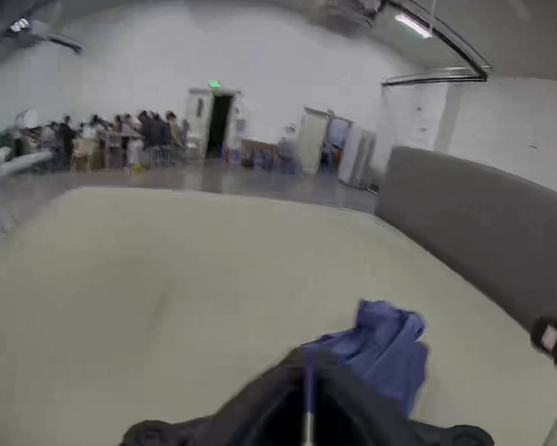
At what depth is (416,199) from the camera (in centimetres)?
109.6

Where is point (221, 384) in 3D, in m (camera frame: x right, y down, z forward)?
(-0.095, 0.238, 0.280)

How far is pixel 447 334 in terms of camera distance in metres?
0.422

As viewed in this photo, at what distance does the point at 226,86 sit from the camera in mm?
6106

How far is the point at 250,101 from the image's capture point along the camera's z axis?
6413mm

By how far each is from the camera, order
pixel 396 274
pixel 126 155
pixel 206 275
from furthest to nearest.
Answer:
pixel 126 155
pixel 396 274
pixel 206 275

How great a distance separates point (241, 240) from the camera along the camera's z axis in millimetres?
762

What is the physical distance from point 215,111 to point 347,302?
24.457 ft

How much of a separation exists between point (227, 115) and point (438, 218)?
7.131 meters

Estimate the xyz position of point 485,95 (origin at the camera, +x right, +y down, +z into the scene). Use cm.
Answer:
(652.4, -465.6, 462.8)

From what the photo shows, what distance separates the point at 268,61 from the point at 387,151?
5.273 m

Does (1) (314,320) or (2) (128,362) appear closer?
(2) (128,362)

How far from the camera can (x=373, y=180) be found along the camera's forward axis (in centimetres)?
752.3

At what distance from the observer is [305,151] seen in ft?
23.949

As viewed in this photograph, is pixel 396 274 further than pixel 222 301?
Yes

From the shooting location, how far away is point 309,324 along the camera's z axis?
43.3 centimetres

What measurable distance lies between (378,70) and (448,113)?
9.567 feet

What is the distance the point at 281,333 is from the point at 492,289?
858 mm

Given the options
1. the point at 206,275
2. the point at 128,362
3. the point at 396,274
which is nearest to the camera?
the point at 128,362

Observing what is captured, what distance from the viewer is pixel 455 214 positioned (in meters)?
0.831

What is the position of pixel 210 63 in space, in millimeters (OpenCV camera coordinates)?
(-2208, -4843, 5719)

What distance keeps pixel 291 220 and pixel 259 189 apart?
324.6 cm

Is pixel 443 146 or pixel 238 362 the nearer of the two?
pixel 238 362
